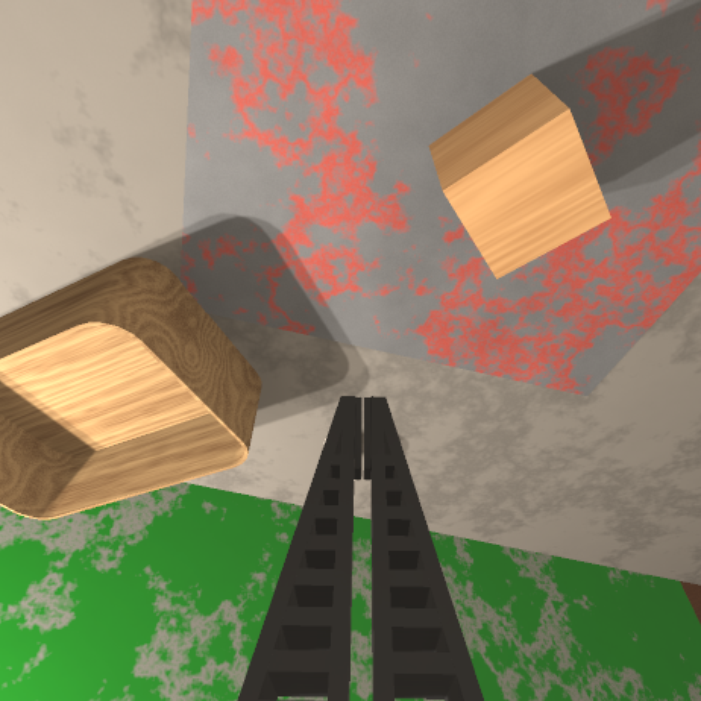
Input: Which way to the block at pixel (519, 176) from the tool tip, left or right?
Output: right
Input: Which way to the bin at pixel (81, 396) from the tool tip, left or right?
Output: left
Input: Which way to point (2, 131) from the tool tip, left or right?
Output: left
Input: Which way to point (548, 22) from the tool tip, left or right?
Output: right
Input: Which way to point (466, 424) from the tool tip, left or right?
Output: right
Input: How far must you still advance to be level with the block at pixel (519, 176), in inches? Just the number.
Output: 3.1
